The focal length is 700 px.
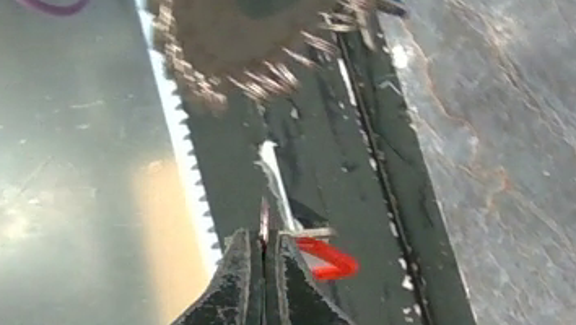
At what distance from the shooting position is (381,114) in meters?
0.446

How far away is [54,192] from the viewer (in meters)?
0.504

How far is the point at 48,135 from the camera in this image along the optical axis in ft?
1.672

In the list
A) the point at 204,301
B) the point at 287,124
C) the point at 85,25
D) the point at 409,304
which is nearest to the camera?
the point at 204,301

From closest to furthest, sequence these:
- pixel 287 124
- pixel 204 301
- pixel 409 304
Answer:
pixel 204 301
pixel 409 304
pixel 287 124

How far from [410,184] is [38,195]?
268 mm

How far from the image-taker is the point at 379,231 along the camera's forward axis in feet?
1.406

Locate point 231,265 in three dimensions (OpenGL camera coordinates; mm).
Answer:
(-10, -18, -122)

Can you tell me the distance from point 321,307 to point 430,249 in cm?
34.1

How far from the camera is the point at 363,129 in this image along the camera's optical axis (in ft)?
1.440

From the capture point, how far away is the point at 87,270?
0.491m

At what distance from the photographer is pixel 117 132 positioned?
491 mm

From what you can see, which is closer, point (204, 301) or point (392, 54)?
point (204, 301)

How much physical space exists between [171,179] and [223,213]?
4.6 centimetres

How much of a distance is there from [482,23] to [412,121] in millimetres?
71

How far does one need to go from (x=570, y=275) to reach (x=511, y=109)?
0.326ft

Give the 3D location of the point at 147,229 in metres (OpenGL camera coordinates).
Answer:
(-0.096, -0.046, -0.479)

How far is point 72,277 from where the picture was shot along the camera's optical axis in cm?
49.5

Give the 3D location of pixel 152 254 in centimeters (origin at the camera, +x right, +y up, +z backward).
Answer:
(-9.3, -6.3, -47.6)

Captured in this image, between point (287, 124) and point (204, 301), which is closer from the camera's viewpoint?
point (204, 301)

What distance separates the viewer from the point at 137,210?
0.482 metres

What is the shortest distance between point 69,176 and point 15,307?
10.6 cm
